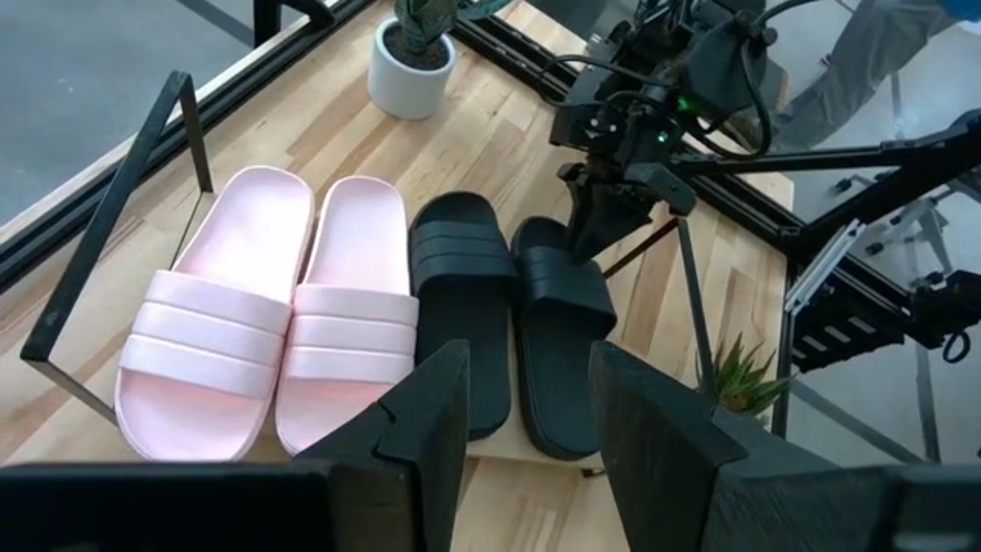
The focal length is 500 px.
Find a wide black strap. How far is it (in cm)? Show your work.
Position in the image: (457, 250)
Edges: (409, 260), (506, 245)
Size in pixels = √((506 − 409)² + (260 − 245)²) = 98 px
Real size ≈ 9.2 cm
Distance = focal length × real size ÷ size in pixels = 500 × 9.2 ÷ 98 = 46.9 cm
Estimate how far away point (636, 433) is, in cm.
7.8
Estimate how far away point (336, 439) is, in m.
0.07
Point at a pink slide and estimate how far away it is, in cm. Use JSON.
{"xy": [203, 351], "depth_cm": 33.2}
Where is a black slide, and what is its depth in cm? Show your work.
Position in the image: (563, 312)
Edges: (562, 225), (567, 459)
Size in pixels = √((567 − 562)² + (459 − 225)²) = 234 px
Real size ≈ 23.4 cm
Distance = focal length × real size ÷ size in pixels = 500 × 23.4 ÷ 234 = 50.0 cm
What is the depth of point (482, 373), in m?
0.42
